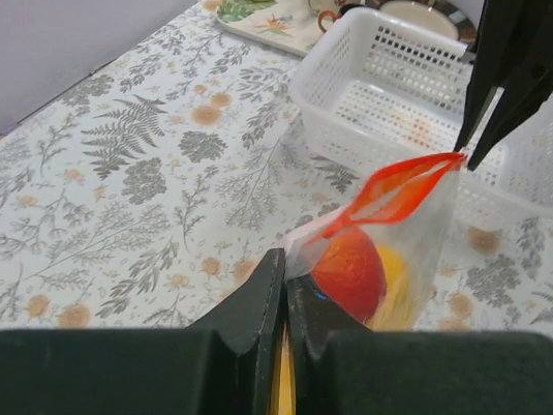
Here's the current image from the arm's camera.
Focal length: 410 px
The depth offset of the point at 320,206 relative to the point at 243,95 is -10.2 centimeters.
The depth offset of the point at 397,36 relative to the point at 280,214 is 10.7 centimeters.
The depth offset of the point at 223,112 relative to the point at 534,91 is 30.2 centimeters.
